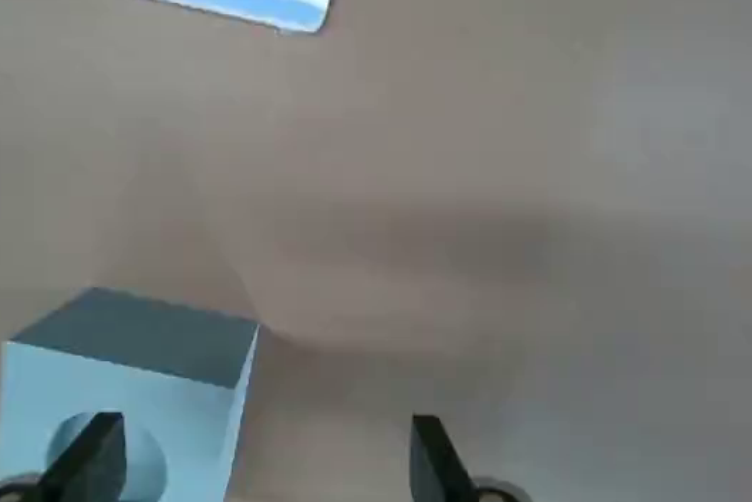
- sideways offset the block seen at column 191, row 455 vs gripper
A) 3.5 cm to the left B) 3.5 cm to the right
- A
- How far must the end effector move forward until its tips are level with the block seen at column 191, row 455?
A) 3.1 cm B) 5.4 cm
- B
- Please tell me how far I should go up or down in the gripper's frame to center on the block seen at column 191, row 455.
A) 3.7 cm up B) 3.7 cm down
- B
